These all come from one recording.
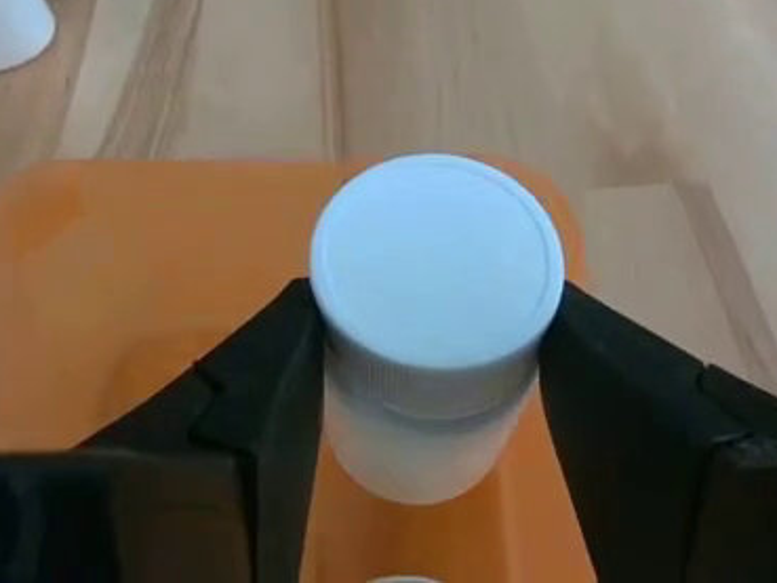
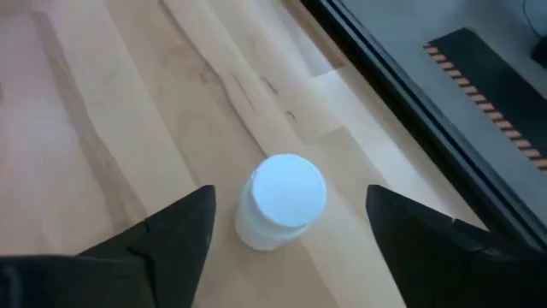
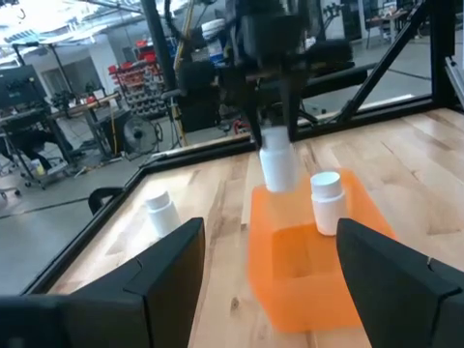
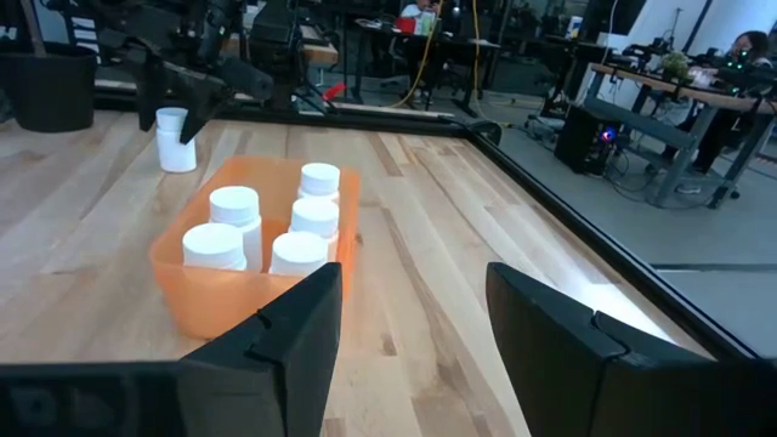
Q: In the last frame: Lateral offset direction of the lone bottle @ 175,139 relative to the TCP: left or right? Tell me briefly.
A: For the lone bottle @ 175,139, it's left.
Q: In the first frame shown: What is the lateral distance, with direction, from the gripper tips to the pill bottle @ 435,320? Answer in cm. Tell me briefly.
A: Just about 0.3 cm left.
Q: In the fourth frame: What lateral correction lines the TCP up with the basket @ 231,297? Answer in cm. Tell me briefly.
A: Roughly 10.5 cm left.
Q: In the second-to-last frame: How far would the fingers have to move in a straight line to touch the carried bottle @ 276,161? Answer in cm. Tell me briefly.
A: Something like 25.3 cm.
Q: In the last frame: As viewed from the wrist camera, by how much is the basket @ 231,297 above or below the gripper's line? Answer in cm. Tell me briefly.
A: Roughly 7.4 cm down.
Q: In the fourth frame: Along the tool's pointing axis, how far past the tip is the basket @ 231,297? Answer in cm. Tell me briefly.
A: Approximately 11.2 cm.
